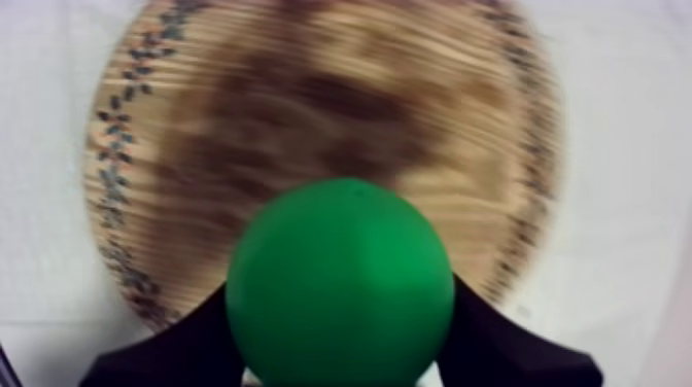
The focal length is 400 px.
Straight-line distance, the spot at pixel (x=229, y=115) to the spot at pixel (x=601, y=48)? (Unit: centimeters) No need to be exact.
I get 26 cm.
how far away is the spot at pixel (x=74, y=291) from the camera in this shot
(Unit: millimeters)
That's 212 mm.
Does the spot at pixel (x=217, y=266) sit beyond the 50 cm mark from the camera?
No
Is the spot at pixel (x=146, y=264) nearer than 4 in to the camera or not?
No
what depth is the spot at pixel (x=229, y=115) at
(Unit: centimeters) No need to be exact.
About 21 cm from the camera.
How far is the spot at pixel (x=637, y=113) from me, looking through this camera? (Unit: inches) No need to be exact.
About 11 in from the camera.
